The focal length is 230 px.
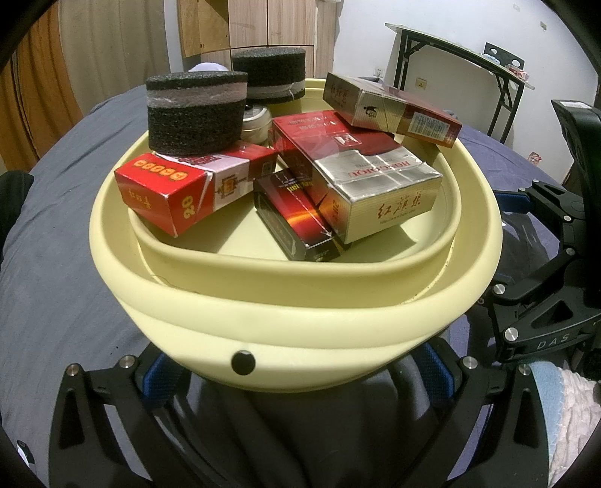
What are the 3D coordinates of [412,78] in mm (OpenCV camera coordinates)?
(918, -1349, 1318)

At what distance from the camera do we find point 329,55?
133.2 cm

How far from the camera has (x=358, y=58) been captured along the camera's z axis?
4.472 feet

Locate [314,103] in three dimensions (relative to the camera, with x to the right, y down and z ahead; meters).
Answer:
(0.018, -0.150, 0.210)

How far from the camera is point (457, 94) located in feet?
3.985

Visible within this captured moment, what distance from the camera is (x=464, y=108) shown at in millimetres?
1263

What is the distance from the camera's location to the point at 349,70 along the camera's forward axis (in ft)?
4.845

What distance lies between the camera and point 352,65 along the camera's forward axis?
4.687ft

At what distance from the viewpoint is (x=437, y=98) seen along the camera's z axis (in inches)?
52.62

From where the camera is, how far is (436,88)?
127.7 centimetres

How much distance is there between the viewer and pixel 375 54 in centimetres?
129.0
